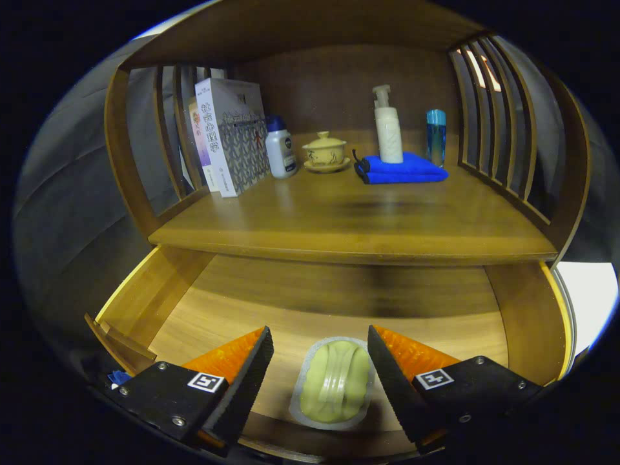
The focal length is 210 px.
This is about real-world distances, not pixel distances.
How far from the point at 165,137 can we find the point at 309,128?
306 mm

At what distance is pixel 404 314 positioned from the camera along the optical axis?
0.219 m

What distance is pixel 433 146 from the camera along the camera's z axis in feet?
1.012

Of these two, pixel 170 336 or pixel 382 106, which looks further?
pixel 382 106

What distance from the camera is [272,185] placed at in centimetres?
35.2

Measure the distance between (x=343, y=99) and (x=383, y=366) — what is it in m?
0.501

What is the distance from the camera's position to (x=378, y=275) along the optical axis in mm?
281

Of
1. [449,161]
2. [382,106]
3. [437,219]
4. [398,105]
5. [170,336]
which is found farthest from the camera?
[449,161]

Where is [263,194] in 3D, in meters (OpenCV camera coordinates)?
(-0.073, -0.070, 0.323)

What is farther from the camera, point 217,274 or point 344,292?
point 217,274

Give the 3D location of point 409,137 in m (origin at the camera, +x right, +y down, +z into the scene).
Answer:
(0.214, -0.242, 0.384)

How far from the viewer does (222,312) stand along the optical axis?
26.0cm

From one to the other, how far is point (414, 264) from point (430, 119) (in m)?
0.310

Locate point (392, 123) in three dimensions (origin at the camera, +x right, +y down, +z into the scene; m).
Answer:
(0.144, -0.224, 0.308)

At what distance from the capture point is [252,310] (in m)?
0.259

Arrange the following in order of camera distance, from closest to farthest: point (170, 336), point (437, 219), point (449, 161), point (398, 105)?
1. point (437, 219)
2. point (170, 336)
3. point (398, 105)
4. point (449, 161)

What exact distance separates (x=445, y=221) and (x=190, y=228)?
0.312 meters

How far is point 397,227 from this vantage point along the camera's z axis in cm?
19.1

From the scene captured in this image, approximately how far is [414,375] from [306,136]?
0.500m

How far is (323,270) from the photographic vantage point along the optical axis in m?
0.307

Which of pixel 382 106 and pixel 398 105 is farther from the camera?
pixel 398 105

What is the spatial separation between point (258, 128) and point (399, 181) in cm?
28.9

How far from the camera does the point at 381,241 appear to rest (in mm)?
175
